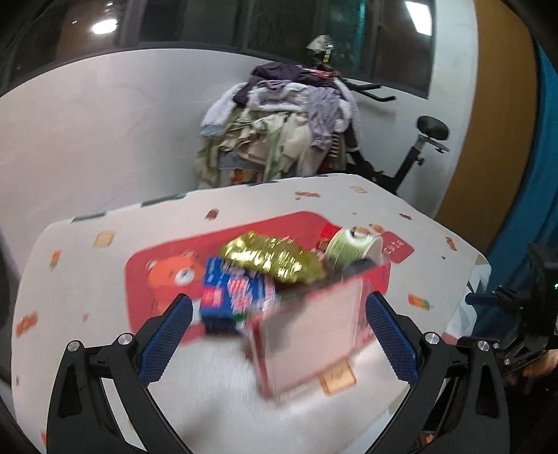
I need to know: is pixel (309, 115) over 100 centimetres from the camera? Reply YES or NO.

NO

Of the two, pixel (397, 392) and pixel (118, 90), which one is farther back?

pixel (118, 90)

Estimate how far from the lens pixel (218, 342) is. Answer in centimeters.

20.3

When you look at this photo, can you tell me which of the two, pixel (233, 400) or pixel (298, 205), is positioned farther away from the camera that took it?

pixel (298, 205)

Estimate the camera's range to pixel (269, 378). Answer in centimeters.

15.2

